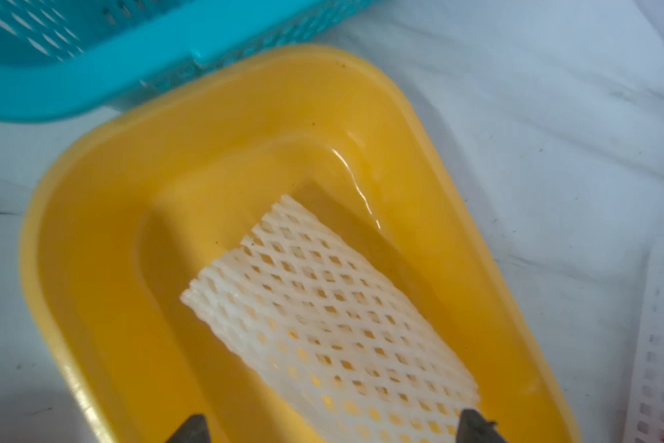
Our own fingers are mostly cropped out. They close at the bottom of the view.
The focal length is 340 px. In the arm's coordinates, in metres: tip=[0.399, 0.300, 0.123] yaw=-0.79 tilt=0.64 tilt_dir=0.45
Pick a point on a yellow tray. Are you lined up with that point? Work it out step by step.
Yellow tray: pixel (73, 256)
Where the gripper would land if lowered vertically: (308, 389)
Gap right in the picture ≈ -0.091 m
Gap up in the picture ≈ 0.048 m
Picture right, in the arm's axes = (cos(yaw), sin(yaw)) = (cos(-0.79), sin(-0.79)) = (0.704, -0.710)
Picture up, in the arm's axes = (-sin(yaw), cos(yaw)) = (0.710, 0.704)
Move = gap right * picture right + gap up * picture up = -0.091 * (0.704, -0.710) + 0.048 * (0.710, 0.704) = (-0.030, 0.098) m
Target = tip + move = (0.399, 0.300) + (-0.030, 0.098) = (0.369, 0.398) m
Length of the move = sqrt((-0.030)^2 + 0.098^2) = 0.102 m
Lined up (within 0.02 m)? 0.102 >= 0.02, so no
